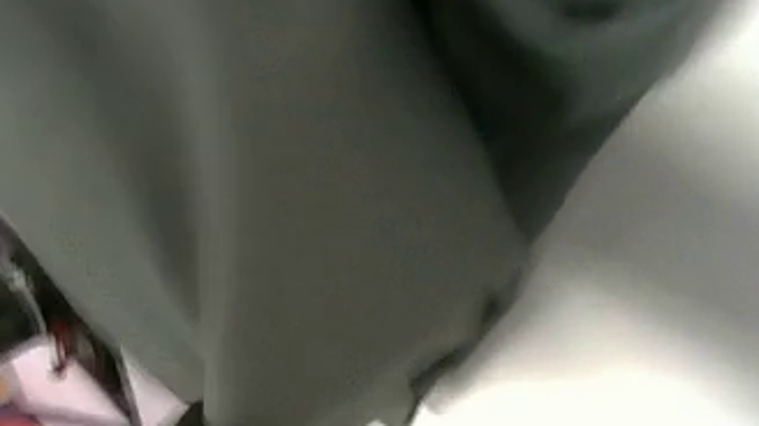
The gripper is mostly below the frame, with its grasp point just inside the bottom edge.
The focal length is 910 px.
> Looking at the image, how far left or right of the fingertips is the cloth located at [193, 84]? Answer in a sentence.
To line the gripper up with the cloth located at [193, 84], it needs to move 0.006 meters left.
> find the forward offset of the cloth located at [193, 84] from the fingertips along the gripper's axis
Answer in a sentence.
Moving straight along its axis, the tool tip reaches the level of the cloth located at [193, 84] after 0.040 meters.
